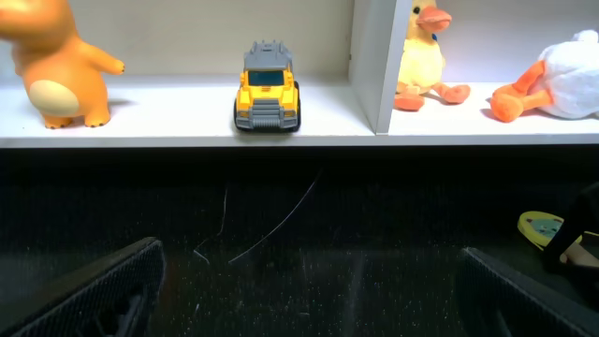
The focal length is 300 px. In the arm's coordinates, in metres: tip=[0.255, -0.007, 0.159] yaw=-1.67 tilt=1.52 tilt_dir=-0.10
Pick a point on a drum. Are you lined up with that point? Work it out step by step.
Drum: pixel (541, 226)
Where the gripper would land if lowered straight down: below the image
Offset right in the image ≈ 0.237 m
Offset up in the image ≈ 0.182 m
Image right, in the arm's axes = (cos(yaw), sin(yaw)) = (cos(-1.67), sin(-1.67)) = (-0.099, -0.995)
Image up, in the arm's axes = (-sin(yaw), cos(yaw)) = (0.995, -0.099)
Move = offset right × image right + offset up × image up = 0.237 × (-0.099, -0.995) + 0.182 × (0.995, -0.099) = (0.158, -0.254) m
Target = tip + move = (0.255, -0.007) + (0.158, -0.254) = (0.413, -0.261) m
Length of the move = √(0.158² + (-0.254)²) = 0.299 m
Lined up (within 0.02 m)? 0.299 ≥ 0.02, so no
